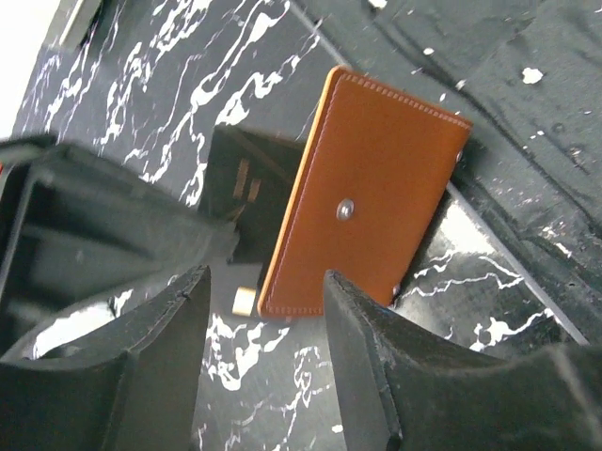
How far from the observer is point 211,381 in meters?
0.314

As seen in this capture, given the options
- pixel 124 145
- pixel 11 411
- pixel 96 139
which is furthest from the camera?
pixel 96 139

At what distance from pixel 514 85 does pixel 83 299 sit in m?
0.213

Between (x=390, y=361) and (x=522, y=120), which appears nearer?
(x=390, y=361)

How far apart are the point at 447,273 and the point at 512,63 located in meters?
0.102

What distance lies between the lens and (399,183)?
0.600 ft

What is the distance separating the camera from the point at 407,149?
0.584 ft

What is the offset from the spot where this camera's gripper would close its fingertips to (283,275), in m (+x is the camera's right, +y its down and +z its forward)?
(0.006, 0.003, 0.027)

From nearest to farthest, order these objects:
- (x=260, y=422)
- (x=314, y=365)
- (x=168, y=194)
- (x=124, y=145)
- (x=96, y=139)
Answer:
(x=168, y=194)
(x=314, y=365)
(x=260, y=422)
(x=124, y=145)
(x=96, y=139)

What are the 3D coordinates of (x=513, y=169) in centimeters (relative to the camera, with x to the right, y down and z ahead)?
(9.8, -2.6, 19.6)

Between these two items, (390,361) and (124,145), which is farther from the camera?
(124,145)

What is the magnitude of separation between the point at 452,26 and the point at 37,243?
21.6cm

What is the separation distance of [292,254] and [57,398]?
13.0cm

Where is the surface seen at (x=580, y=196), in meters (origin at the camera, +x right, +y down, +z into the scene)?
(0.117, -0.012, 0.178)

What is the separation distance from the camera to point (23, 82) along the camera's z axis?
0.584 meters

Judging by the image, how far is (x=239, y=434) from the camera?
0.967 ft

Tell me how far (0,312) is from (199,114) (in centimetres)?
22.1

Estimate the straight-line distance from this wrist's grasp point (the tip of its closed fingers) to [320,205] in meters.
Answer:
0.041

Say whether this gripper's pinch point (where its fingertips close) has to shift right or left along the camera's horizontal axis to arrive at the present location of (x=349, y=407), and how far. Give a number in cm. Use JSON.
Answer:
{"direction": "right", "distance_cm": 2.6}

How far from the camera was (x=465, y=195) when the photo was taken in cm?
20.8

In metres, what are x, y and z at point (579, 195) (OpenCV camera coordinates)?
(0.116, -0.012, 0.178)

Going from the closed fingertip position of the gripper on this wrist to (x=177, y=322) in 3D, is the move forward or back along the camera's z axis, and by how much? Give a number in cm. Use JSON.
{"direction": "back", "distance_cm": 5.1}

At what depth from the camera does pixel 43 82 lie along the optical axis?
1.753 ft

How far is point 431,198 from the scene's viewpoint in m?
0.194

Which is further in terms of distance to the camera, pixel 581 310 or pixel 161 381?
pixel 581 310

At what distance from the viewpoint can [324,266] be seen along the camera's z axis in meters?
0.183
